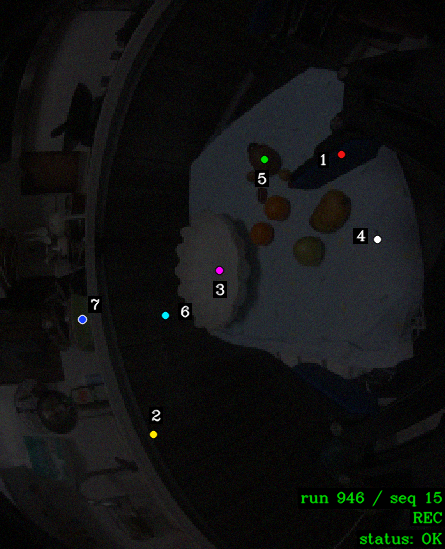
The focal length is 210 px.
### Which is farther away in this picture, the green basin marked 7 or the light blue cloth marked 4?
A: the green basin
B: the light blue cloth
A

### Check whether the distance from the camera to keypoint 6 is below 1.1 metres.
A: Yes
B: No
A

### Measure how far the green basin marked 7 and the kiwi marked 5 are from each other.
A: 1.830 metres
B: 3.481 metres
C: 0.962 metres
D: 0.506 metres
C

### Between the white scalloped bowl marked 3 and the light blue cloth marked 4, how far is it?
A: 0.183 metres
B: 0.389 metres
B

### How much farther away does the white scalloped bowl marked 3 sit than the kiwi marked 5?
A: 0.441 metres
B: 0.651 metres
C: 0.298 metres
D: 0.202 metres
D

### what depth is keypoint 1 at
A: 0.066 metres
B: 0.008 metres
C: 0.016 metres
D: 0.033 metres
A

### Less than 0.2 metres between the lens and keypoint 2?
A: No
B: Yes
A

